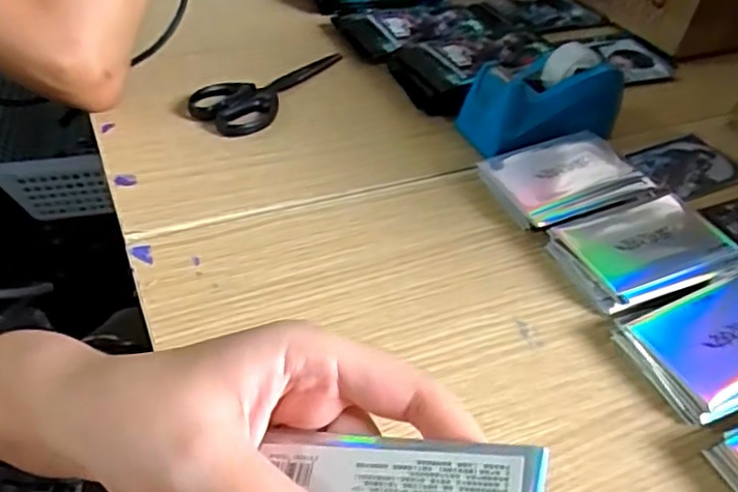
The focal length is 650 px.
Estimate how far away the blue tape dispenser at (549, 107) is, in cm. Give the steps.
Opposite edges: (456, 118), (623, 90)
True size ≈ 12.1 cm
Size in the image = √((623 − 456)² + (118 − 90)²) = 169 px
Depth = focal length × true size ÷ size in the image = 650 × 12.1 ÷ 169 = 46.5 cm
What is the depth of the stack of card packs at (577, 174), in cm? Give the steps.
Opposite edges: (478, 166), (654, 185)
True size ≈ 11.9 cm
Size in the image = √((654 − 478)² + (185 − 166)²) = 177 px
Depth = focal length × true size ÷ size in the image = 650 × 11.9 ÷ 177 = 43.7 cm
